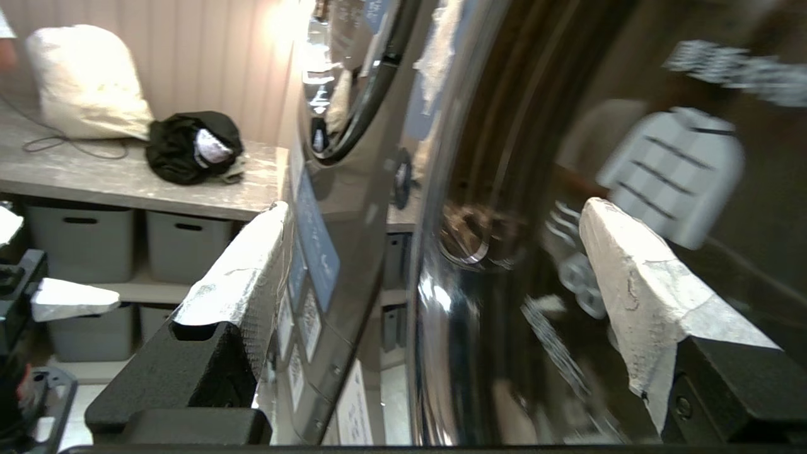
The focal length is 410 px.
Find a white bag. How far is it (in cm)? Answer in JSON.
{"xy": [93, 104], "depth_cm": 115.3}
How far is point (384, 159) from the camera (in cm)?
43.9
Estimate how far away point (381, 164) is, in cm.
44.2
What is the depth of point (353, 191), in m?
0.494
